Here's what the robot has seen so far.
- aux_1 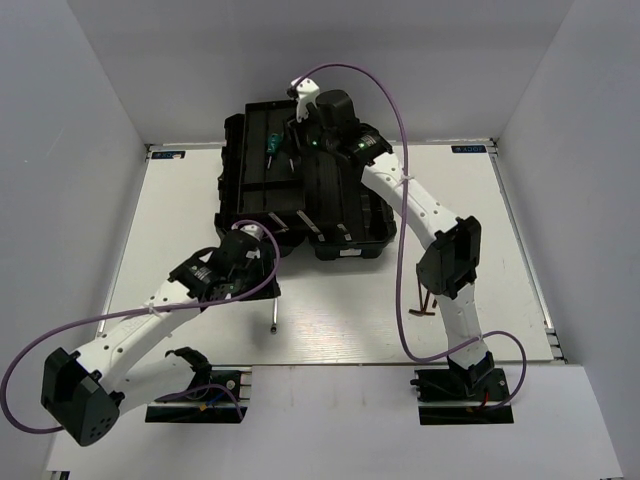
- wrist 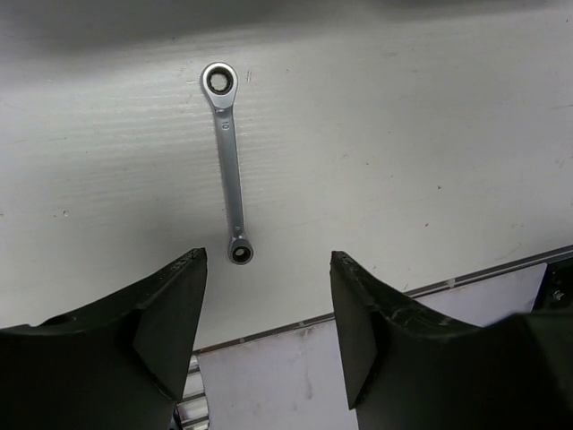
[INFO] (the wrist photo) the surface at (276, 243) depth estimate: 272 mm.
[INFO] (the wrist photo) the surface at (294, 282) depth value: 291 mm.
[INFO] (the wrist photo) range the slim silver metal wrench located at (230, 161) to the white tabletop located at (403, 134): 137 mm.
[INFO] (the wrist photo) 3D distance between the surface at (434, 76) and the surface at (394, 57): 39 mm.
